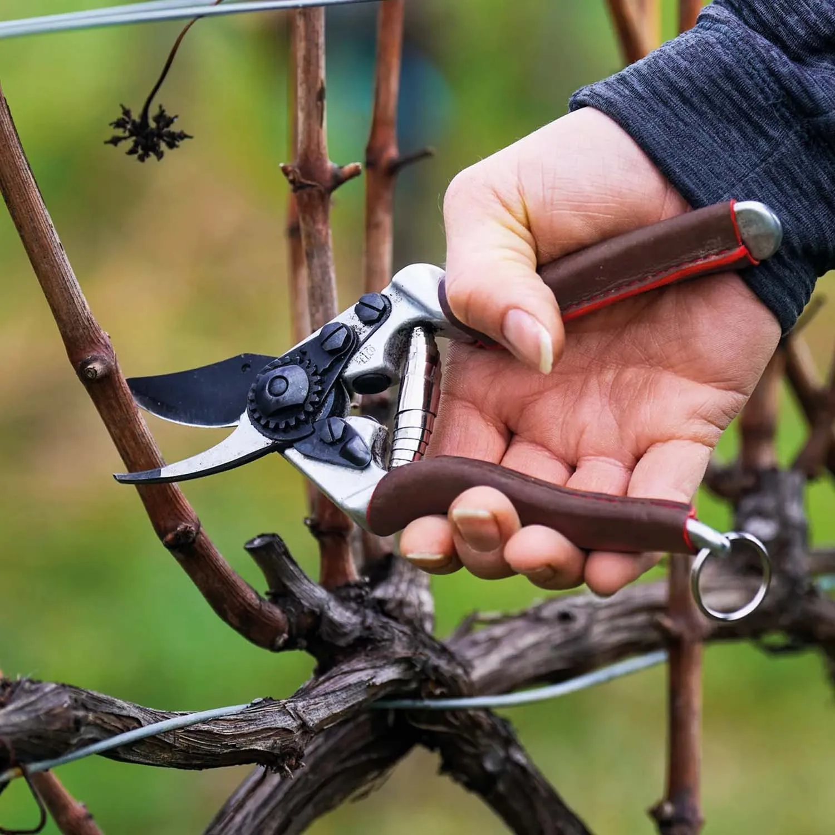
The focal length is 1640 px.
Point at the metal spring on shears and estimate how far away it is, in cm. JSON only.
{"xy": [416, 399], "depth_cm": 50.1}
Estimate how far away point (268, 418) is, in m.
0.501
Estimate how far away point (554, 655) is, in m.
0.641
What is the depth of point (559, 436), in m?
0.531
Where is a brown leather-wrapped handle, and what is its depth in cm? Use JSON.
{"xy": [641, 260], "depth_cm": 49.3}
